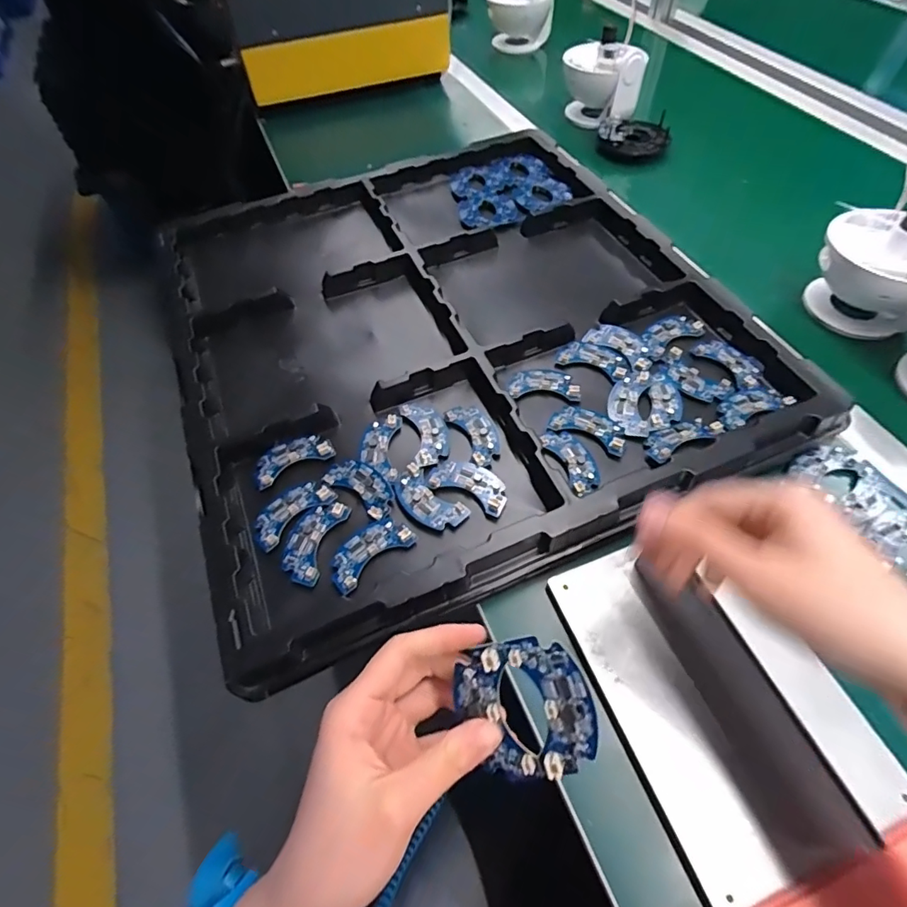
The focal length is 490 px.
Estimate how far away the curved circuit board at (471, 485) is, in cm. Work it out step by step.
Opposite edges: (431, 468), (506, 504)
True size ≈ 6.5 cm
Size in the image = √((506 - 431)² + (504 - 468)²) = 83 px
Distance from the camera = focal length · true size / size in the image = 490 · 6.5 / 83 = 38.4 cm
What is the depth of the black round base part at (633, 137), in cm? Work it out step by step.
Opposite edges: (597, 137), (670, 137)
True size ≈ 10.7 cm
Size in the image = 670 - 597 = 73 px
Distance from the camera = focal length · true size / size in the image = 490 · 10.7 / 73 = 71.8 cm
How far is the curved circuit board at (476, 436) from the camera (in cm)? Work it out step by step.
Opposite edges: (451, 408), (490, 466)
True size ≈ 5.9 cm
Size in the image = √((490 - 451)² + (466 - 408)²) = 70 px
Distance from the camera = focal length · true size / size in the image = 490 · 5.9 / 70 = 41.3 cm
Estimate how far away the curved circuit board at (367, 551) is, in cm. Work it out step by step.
Opposite edges: (332, 582), (406, 526)
True size ≈ 6.8 cm
Size in the image = √((406 - 332)² + (582 - 526)²) = 93 px
Distance from the camera = focal length · true size / size in the image = 490 · 6.8 / 93 = 35.8 cm
